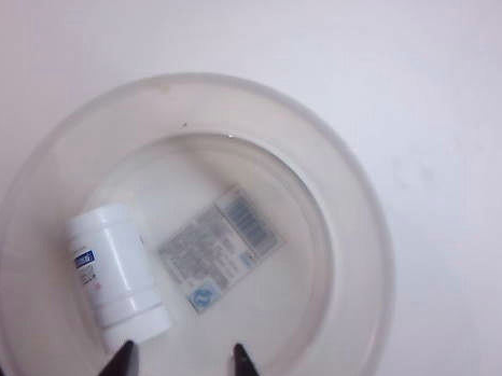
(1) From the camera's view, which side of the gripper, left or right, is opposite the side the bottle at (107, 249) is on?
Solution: right
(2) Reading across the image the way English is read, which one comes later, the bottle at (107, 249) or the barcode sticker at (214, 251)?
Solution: the barcode sticker
